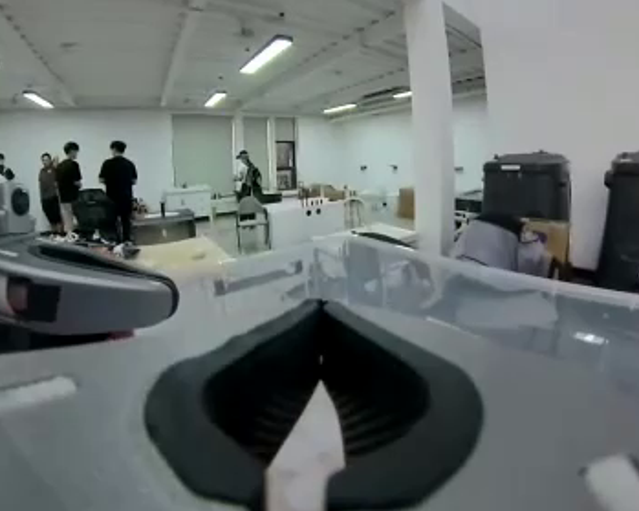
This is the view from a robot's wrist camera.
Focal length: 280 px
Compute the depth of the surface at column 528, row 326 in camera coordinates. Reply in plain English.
Maybe 33 cm.
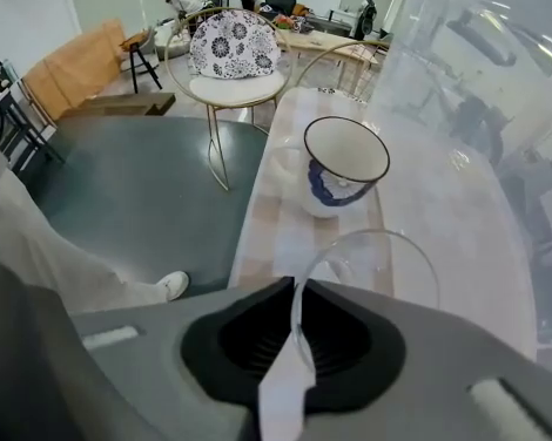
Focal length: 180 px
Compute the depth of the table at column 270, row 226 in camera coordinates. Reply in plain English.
Maybe 20 cm.
